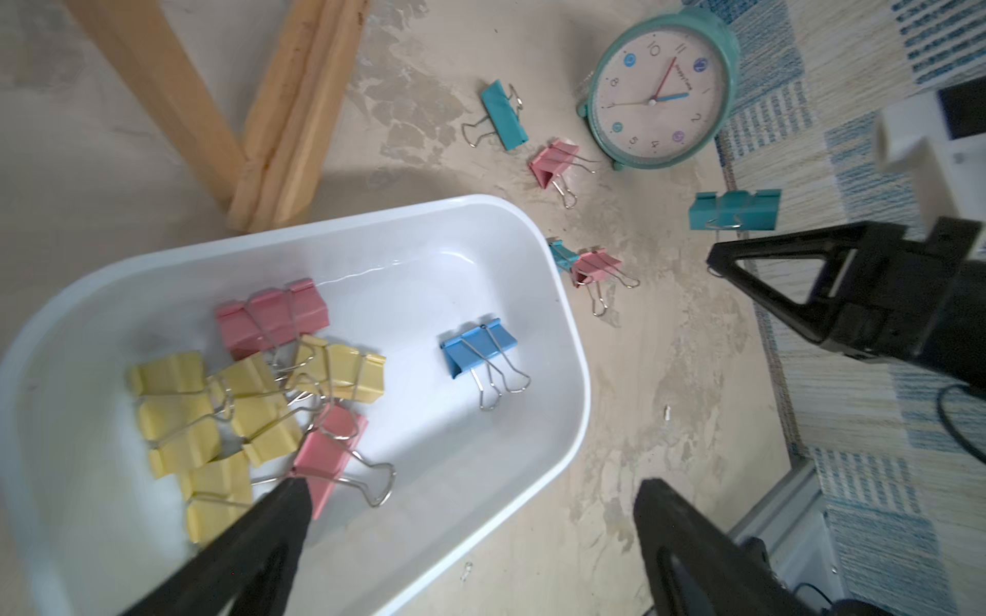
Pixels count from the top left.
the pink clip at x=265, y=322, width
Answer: 3.0 centimeters
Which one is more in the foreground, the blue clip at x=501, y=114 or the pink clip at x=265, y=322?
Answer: the pink clip
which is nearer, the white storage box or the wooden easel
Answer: the wooden easel
